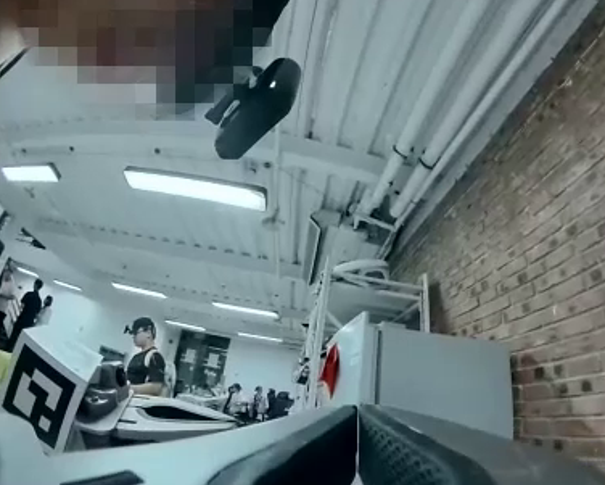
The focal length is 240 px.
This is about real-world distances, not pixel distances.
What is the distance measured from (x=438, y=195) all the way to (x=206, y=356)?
4288 mm

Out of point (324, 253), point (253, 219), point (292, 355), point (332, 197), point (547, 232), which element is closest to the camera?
point (547, 232)

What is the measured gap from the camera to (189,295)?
414.7 cm

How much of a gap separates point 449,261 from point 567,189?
75.4 cm

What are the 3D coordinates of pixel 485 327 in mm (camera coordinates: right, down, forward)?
(766, 345, 794)

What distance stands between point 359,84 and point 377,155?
546 millimetres

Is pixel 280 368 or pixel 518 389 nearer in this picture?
pixel 518 389

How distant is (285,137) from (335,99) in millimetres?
450

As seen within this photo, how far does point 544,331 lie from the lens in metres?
0.50

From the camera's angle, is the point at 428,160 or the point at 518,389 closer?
the point at 518,389

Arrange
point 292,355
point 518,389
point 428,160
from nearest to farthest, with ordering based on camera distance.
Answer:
point 518,389
point 428,160
point 292,355

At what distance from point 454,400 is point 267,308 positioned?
3.61m

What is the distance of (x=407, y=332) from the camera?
587 millimetres

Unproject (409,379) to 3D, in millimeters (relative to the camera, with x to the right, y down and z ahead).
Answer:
(267, 351, 517)

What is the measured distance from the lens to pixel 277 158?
1712mm

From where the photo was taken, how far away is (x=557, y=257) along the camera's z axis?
1.721 ft

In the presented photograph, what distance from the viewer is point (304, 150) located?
1.72m

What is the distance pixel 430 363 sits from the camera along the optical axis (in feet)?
1.78

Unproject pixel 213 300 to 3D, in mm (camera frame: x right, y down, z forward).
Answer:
(-1537, 939, 4051)

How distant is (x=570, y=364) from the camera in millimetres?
368

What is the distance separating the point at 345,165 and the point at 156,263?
347.3 cm

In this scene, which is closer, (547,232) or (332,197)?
(547,232)

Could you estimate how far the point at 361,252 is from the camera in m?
2.24
